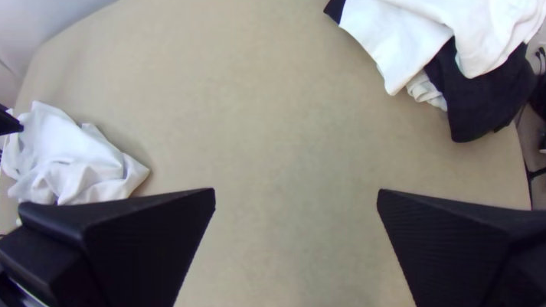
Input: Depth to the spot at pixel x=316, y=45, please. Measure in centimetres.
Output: The distance from the camera to the spot at pixel x=316, y=45 is 32.3 centimetres.
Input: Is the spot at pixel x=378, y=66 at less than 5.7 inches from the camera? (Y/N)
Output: N
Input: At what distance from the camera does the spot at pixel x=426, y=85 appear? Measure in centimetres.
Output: The distance from the camera to the spot at pixel x=426, y=85 is 24.0 centimetres.
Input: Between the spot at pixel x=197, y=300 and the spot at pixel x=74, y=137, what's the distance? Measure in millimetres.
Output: As the crow flies, the spot at pixel x=197, y=300 to the spot at pixel x=74, y=137 is 298 millimetres.
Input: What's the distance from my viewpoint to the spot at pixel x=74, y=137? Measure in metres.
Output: The spot at pixel x=74, y=137 has a depth from the camera of 0.327 metres.
